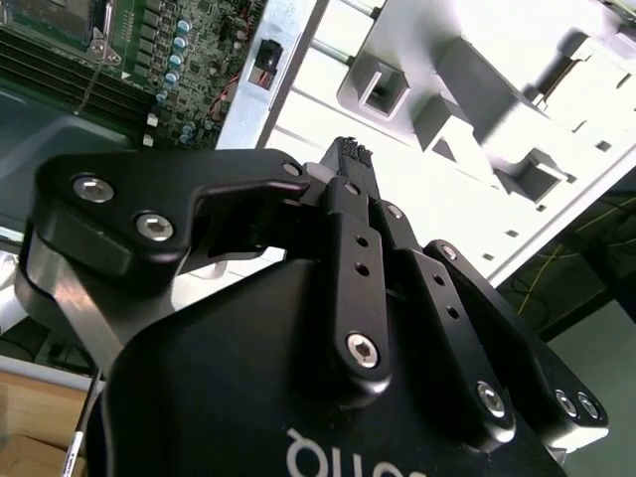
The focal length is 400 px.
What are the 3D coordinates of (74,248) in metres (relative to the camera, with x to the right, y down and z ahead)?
(-0.044, 0.002, 0.071)

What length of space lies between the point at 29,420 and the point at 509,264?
3.992ft

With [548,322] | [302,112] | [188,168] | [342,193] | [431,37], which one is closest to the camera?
[188,168]

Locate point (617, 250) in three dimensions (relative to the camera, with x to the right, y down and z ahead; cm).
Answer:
(116.0, 5.3, 149.5)

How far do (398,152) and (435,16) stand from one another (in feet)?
0.385

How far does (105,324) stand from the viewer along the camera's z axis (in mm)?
68

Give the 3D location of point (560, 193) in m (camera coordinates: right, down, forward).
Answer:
(0.251, -0.045, 0.400)

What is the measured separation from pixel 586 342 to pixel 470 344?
1.989 metres

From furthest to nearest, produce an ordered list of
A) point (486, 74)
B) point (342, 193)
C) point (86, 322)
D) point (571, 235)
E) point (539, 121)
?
point (571, 235)
point (486, 74)
point (539, 121)
point (342, 193)
point (86, 322)

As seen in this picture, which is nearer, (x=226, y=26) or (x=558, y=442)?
(x=558, y=442)

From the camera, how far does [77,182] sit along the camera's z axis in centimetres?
7.3

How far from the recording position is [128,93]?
0.319 meters

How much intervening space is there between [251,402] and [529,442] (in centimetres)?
6.3

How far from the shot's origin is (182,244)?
0.074 m

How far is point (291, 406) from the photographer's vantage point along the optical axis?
0.063 meters

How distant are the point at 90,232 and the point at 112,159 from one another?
0.072ft

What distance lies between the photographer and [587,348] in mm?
1659

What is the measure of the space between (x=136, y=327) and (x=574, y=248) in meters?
1.733

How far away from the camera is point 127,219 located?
2.84 inches

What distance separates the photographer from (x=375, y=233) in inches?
4.31

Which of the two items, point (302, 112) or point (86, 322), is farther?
point (302, 112)

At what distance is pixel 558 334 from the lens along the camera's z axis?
5.858 ft

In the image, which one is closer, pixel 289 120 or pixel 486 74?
pixel 486 74
